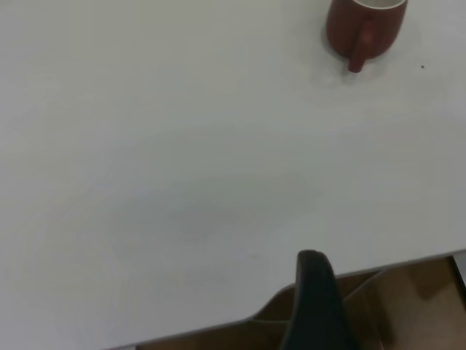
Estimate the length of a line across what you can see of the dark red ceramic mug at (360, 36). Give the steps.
Real size ≈ 8.3 cm
Edges: (328, 36), (396, 36)
Apparent size = 396 - 328 = 68 px
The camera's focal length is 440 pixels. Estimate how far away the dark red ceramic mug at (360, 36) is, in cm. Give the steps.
Distance = focal length × real size / apparent size = 440 × 8.3 / 68 = 53.7 cm
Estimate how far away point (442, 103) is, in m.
0.552
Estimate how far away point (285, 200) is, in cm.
49.4
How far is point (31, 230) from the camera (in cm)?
47.7
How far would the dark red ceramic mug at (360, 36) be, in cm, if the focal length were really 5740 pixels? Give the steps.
Distance = focal length × real size / apparent size = 5740 × 8.3 / 68 = 700.6 cm
